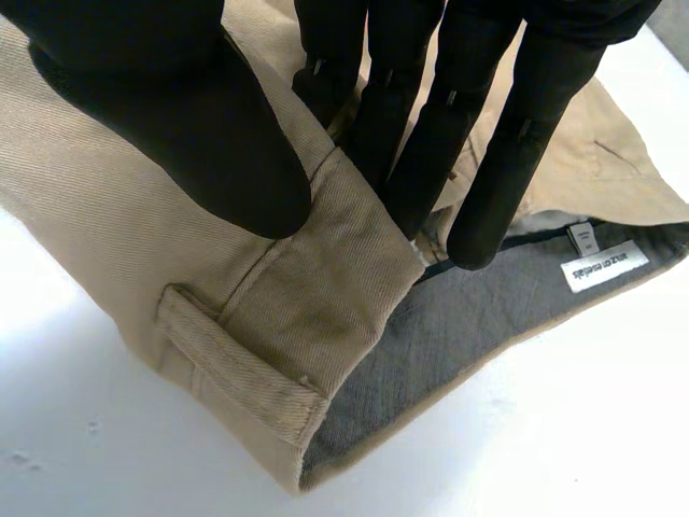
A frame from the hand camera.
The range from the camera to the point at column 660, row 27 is 0.570 m.
